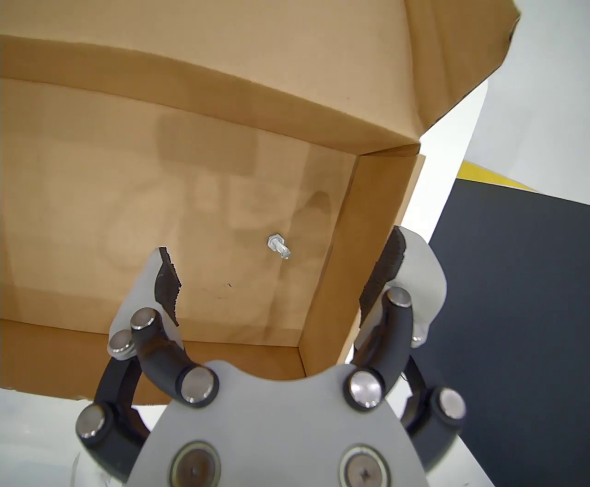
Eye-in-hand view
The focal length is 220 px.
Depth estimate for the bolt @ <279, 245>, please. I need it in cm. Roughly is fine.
About 18 centimetres.
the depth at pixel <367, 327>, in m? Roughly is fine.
About 0.08 metres.
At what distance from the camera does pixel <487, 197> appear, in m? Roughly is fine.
About 0.68 metres.
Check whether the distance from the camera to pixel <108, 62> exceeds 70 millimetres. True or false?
True.
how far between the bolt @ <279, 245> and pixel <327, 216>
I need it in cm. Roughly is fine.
About 5 centimetres.
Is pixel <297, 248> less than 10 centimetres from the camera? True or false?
False.
